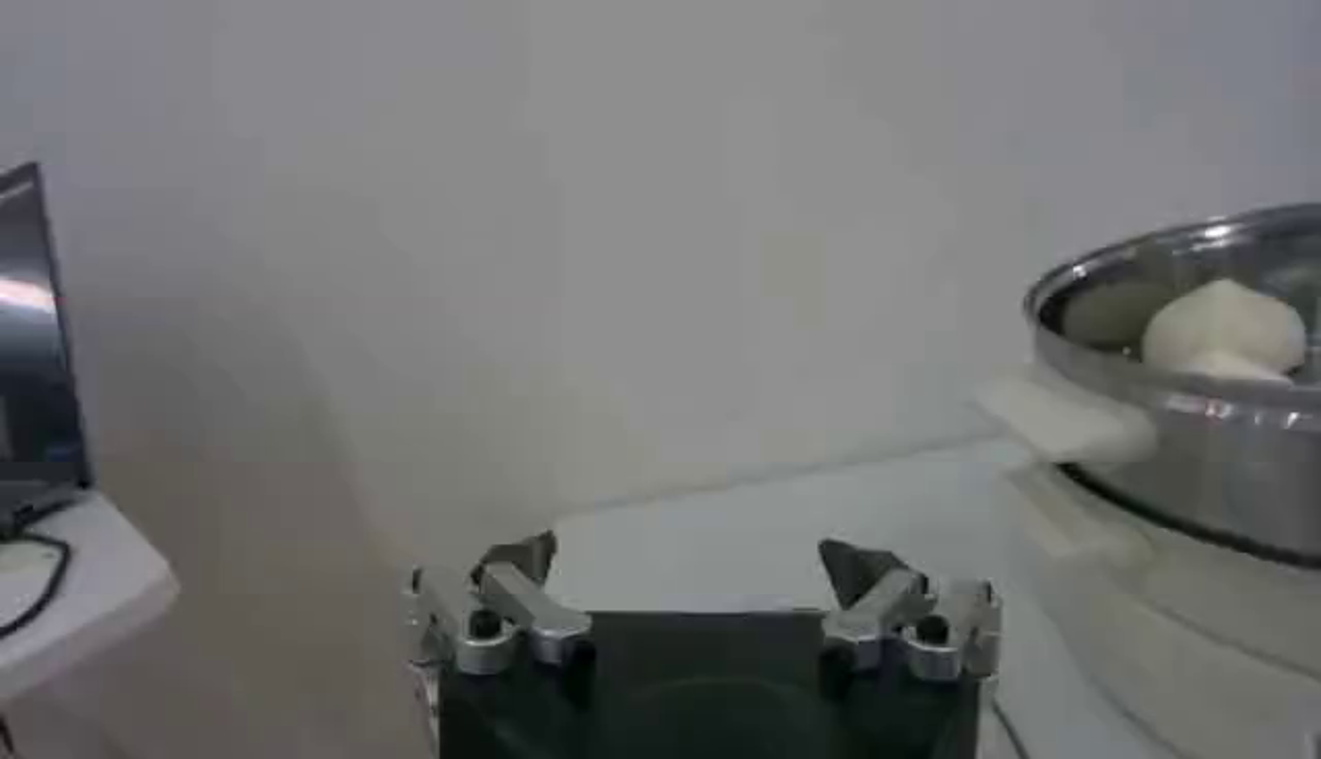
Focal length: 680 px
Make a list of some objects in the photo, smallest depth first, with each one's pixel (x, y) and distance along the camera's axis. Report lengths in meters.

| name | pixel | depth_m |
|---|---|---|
| silver steamer pot | [1237, 465] | 0.258 |
| white steamed bun | [1227, 328] | 0.381 |

